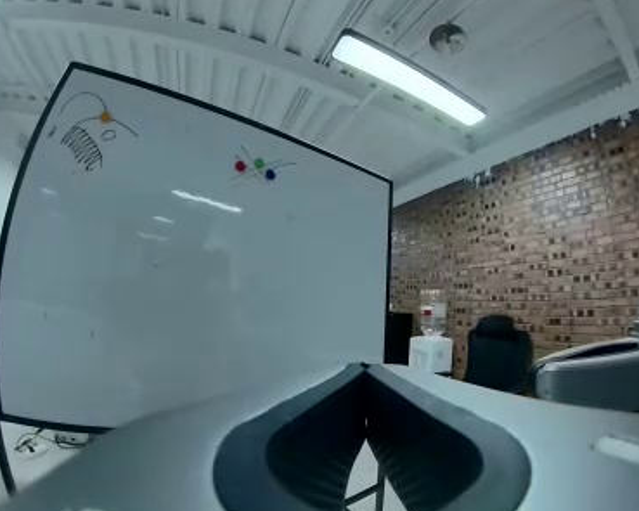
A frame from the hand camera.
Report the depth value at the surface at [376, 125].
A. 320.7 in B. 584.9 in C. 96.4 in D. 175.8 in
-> C
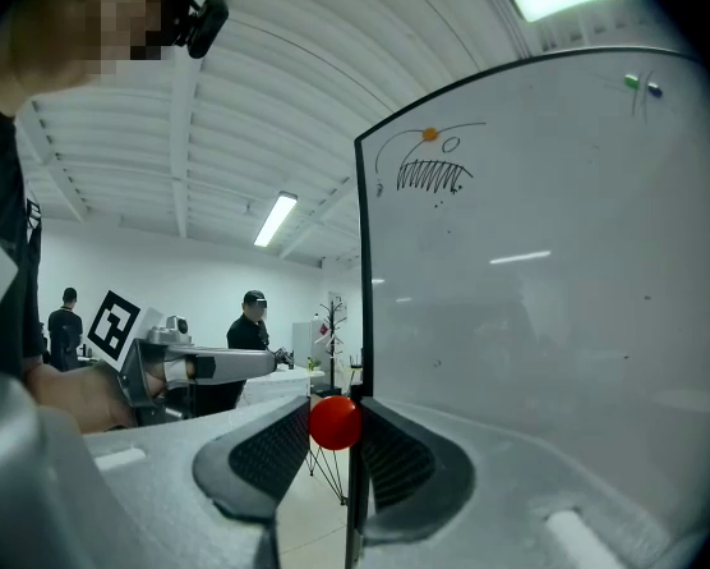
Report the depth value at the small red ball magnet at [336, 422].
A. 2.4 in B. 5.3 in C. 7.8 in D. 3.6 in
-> D
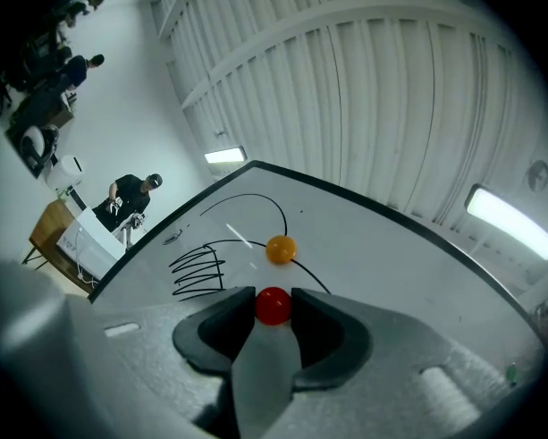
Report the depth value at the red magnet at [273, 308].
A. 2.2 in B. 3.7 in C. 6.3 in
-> B
